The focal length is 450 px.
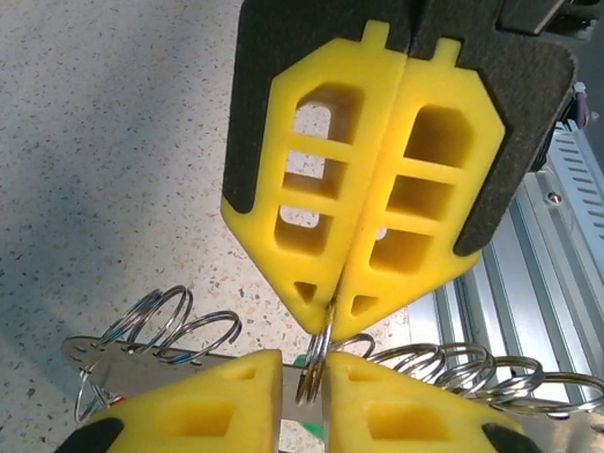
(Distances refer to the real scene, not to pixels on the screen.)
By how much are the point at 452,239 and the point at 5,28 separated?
433mm

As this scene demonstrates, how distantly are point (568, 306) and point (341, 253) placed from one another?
0.254 m

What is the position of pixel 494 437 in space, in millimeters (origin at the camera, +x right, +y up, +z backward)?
(26, -28, -61)

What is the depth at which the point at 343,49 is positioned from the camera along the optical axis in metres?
0.067

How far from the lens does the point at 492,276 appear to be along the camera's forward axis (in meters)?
0.288

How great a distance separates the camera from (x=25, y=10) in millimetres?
386

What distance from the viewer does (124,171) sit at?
0.295 meters

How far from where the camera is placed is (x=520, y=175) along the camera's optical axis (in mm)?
76

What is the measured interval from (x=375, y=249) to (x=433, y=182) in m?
0.019

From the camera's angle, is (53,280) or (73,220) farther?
(73,220)

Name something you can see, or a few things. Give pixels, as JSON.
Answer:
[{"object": "small pinched ring", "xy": [317, 353]}, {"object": "keyring", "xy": [602, 399]}]

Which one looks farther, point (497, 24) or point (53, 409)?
point (53, 409)

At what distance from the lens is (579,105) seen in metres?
0.412

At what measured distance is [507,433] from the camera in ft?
0.204

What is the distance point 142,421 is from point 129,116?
302mm

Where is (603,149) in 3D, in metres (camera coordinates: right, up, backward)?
(0.259, 0.066, -0.383)

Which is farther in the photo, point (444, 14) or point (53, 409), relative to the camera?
point (53, 409)

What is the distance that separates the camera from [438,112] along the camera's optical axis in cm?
7.4
